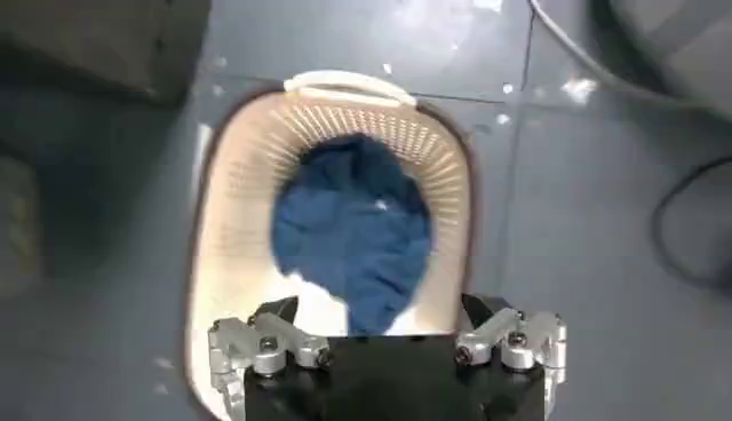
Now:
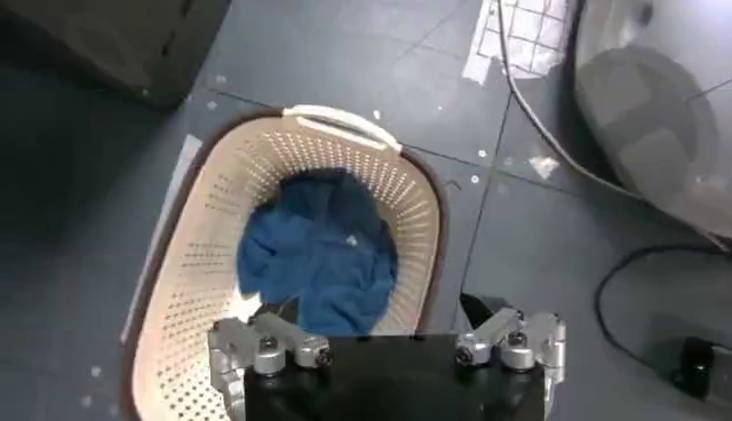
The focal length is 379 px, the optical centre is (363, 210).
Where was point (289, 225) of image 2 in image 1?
[316, 200]
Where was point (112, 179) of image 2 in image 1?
[139, 182]
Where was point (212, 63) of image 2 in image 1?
[208, 46]
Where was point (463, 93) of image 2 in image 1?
[478, 24]
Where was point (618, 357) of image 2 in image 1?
[685, 285]
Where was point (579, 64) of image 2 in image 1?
out of view
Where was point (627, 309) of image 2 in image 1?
[692, 233]
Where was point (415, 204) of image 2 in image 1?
[441, 157]
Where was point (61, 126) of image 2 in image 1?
[81, 139]
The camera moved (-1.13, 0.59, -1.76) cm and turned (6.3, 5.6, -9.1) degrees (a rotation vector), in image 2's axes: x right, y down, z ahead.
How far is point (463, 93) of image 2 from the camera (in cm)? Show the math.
Match in image 1: (478, 24)
Lens distortion: small
Without the rotation = (478, 24) rotated by (-6.3, -5.6, 9.1) degrees = (457, 93)
Shift in x = 457 − 463 = -6 px, too small to triangulate
Depth by eye ≈ 47.6 cm
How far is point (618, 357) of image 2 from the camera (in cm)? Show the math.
Match in image 1: (685, 285)
Lens distortion: small
Without the rotation = (685, 285) rotated by (-6.3, -5.6, 9.1) degrees = (617, 368)
Shift in y = 368 − 357 = 11 px
Pixels from centre = 368 − 210 = 158 px
Depth = (focal length × move down − pixels from centre × move ahead) ÷ shift = (379 × 0.59 − 158 × (-1.76)) ÷ 11 = (223.61 − (-278.08)) ÷ 11 = 501.69 ÷ 11 = 45.6 cm
